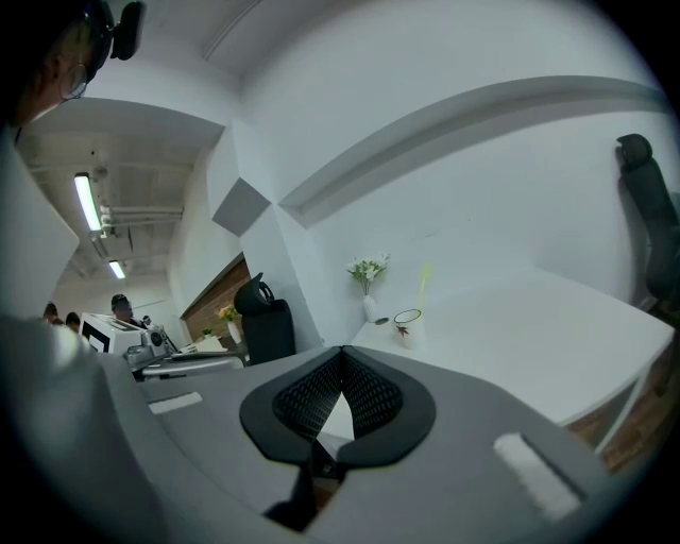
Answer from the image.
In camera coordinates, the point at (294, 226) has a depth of 83 centimetres.
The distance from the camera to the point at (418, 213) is 62 centimetres.
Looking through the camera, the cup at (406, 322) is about 38 centimetres away.
